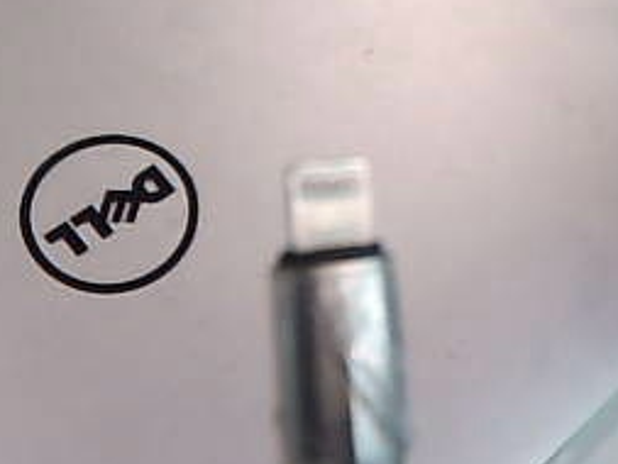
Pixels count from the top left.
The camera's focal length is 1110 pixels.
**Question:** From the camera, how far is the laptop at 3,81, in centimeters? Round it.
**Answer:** Estimated at 27cm.

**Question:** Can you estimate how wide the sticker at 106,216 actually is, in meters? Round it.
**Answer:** Looks like 0.04m.

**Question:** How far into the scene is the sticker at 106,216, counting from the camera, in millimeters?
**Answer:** Somewhere near 265mm.

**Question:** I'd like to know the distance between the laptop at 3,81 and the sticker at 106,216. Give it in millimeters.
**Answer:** It comes to 43mm.

